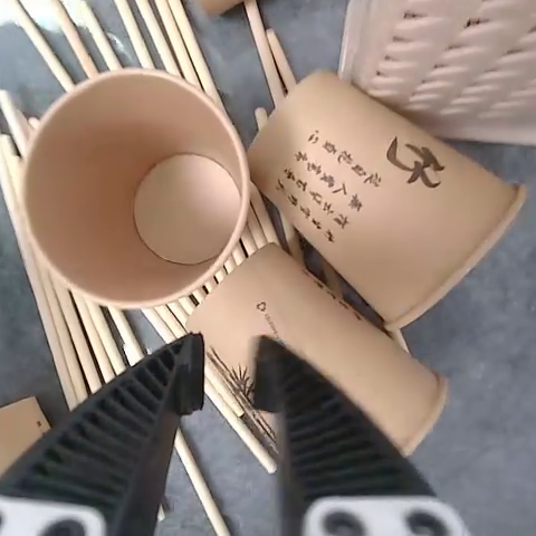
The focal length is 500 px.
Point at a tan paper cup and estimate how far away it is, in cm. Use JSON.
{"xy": [136, 175], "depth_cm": 24.2}
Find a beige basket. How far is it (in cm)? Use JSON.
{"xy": [476, 69], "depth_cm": 15.5}
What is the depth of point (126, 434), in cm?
9.3
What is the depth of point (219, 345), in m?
0.19
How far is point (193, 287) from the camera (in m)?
0.16
